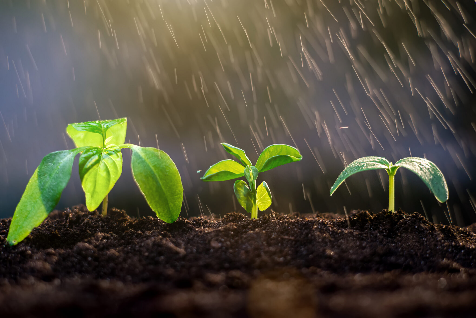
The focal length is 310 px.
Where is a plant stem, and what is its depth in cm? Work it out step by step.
Position in the image: (391, 190)
Edge pixels: (391, 171), (391, 210)
Apparent size = 210 - 171 = 39 px
True size: about 2.3 cm
Depth = focal length * true size / apparent size = 310 * 2.3 / 39 = 18.3 cm
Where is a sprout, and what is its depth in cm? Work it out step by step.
Position in the image: (98, 175)
Edge pixels: (24, 192), (172, 161)
Apparent size = sqrt((172 - 24)^2 + (192 - 161)^2) = 151 px
True size: about 8.1 cm
Depth = focal length * true size / apparent size = 310 * 8.1 / 151 = 16.6 cm
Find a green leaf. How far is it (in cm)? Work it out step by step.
Position in the image: (42, 193)
Edge pixels: (10, 243), (76, 148)
Apparent size = sqrt((76 - 10)^2 + (243 - 148)^2) = 116 px
True size: about 5.7 cm
Depth = focal length * true size / apparent size = 310 * 5.7 / 116 = 15.2 cm
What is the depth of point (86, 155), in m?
0.172
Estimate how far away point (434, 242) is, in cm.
14.9
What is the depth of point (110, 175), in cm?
17.1
